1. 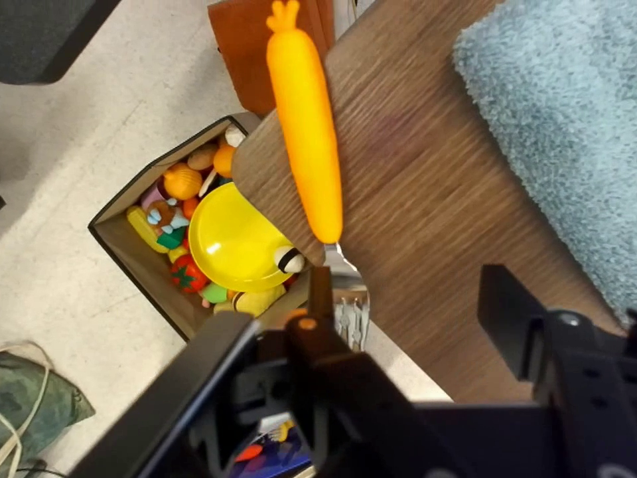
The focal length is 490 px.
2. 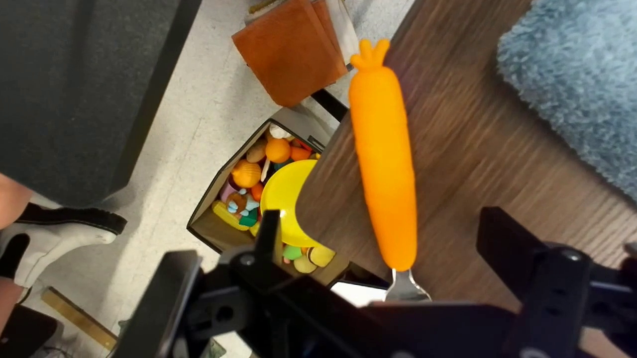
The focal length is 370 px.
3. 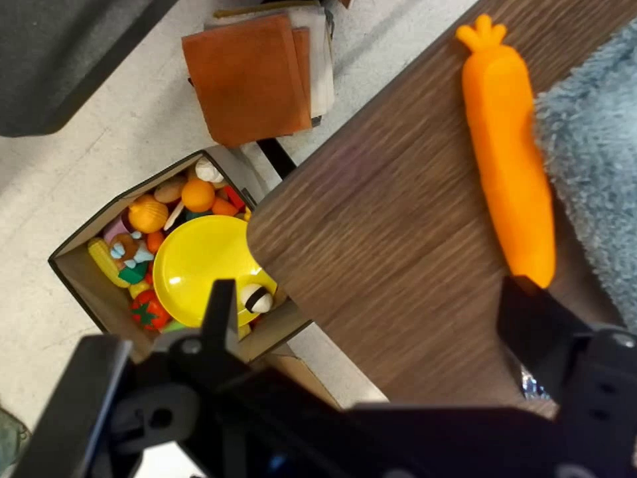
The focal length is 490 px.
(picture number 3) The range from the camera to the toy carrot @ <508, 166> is 16 centimeters.
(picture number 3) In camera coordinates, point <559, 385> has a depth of 14 centimeters.
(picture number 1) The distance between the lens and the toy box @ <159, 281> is 76 centimeters.
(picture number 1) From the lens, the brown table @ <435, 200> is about 22 centimeters away.
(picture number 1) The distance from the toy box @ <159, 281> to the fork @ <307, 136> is 62 centimeters.
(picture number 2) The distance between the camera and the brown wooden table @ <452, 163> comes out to 16 centimeters.
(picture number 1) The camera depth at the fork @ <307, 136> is 20 centimeters.
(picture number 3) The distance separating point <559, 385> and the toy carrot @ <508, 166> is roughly 7 centimeters.
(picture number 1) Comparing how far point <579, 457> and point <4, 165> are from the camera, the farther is point <4, 165>.
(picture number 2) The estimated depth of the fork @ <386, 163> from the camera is 15 centimeters.
